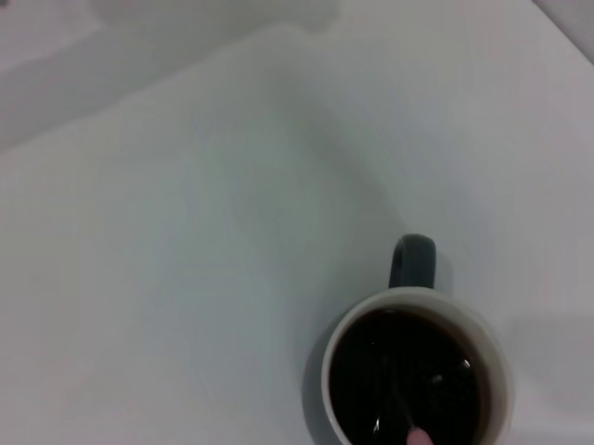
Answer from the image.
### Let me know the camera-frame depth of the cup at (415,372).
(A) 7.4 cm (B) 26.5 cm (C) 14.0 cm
(B)

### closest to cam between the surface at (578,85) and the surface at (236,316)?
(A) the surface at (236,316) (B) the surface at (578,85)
(A)

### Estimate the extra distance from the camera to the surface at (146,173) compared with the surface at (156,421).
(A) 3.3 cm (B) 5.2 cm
(B)

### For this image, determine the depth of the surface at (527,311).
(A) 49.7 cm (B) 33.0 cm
(B)

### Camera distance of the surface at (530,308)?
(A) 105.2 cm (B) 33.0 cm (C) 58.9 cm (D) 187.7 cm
(B)

